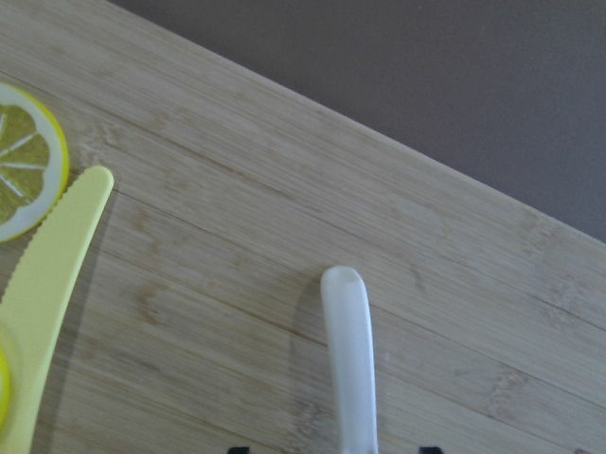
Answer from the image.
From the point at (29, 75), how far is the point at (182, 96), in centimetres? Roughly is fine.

6 cm

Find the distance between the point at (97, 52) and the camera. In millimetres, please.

166 mm

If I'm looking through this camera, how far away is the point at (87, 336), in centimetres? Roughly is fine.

16 cm

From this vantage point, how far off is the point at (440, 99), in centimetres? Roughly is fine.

18 cm

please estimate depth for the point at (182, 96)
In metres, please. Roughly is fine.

0.17 m

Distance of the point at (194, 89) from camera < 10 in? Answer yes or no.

yes

